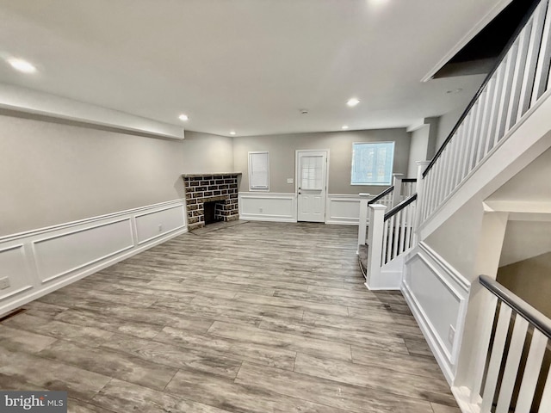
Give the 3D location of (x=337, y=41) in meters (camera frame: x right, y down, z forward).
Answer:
(0.46, -1.22, 1.59)

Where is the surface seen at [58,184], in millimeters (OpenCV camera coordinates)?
(-2898, -293, 2883)

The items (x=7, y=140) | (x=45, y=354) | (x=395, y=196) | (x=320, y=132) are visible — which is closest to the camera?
(x=45, y=354)

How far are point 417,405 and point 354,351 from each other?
0.51m

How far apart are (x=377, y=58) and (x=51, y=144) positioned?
12.9ft

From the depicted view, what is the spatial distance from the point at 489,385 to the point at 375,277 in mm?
1524

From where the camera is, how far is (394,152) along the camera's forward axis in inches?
211

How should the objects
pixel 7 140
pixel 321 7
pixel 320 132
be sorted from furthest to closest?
pixel 320 132
pixel 7 140
pixel 321 7

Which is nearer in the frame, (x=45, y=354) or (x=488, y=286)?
(x=488, y=286)

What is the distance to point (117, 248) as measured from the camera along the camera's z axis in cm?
373

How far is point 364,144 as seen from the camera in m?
5.60

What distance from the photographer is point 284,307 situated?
8.07ft

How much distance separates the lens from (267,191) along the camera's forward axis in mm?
6516

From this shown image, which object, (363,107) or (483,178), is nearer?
(483,178)

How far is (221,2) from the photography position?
3.94 ft

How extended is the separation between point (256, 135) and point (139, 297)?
4931mm

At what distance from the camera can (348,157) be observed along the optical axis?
574 centimetres

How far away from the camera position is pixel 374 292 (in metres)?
2.74

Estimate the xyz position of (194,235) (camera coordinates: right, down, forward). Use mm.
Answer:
(-1952, 692, 5188)

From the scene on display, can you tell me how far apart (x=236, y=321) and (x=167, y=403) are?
0.85m

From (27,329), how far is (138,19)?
2.98 meters

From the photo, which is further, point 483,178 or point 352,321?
point 352,321

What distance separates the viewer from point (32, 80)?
86.8 inches
